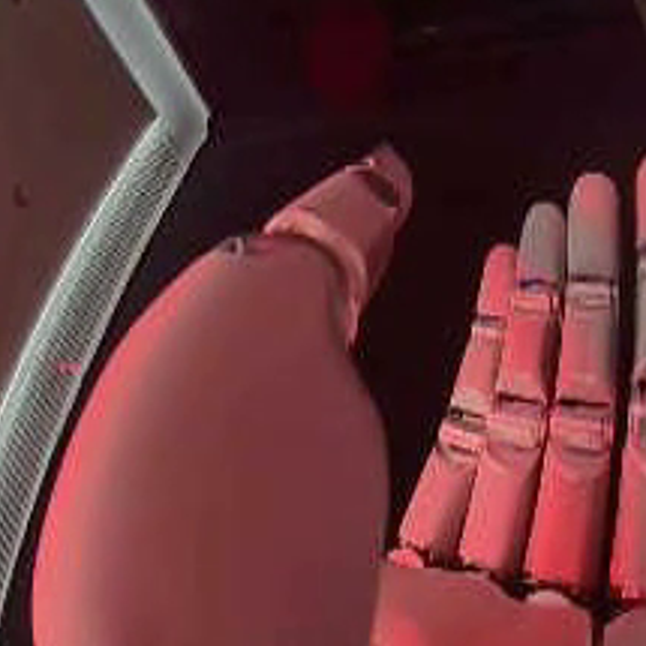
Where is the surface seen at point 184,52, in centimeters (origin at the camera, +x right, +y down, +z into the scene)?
(-67.3, -101.3, 171.8)

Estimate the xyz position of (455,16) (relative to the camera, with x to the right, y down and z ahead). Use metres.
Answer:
(0.382, -0.751, 1.056)

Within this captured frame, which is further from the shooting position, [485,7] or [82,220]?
[82,220]

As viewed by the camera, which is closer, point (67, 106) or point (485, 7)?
point (485, 7)

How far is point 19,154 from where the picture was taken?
1.243m

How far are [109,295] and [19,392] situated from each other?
0.452m

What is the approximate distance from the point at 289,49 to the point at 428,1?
589 millimetres

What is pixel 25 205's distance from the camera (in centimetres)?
127.5

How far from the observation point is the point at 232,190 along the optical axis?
1376 millimetres

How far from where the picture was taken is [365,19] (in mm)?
1220

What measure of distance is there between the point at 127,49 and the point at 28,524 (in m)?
1.584

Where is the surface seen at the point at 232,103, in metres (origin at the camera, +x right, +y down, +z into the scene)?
(-0.431, -0.810, 1.771)

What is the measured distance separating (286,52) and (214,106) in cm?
52.5

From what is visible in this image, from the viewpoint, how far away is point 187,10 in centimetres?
155.1

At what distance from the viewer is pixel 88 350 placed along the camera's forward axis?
142.7 cm

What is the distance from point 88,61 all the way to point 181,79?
0.436 m

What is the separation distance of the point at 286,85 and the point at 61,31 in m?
0.963

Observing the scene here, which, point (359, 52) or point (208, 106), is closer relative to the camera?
point (359, 52)

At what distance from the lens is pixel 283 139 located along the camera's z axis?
1342mm

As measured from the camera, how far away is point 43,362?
4.354 feet

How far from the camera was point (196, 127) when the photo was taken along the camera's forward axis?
1756 millimetres
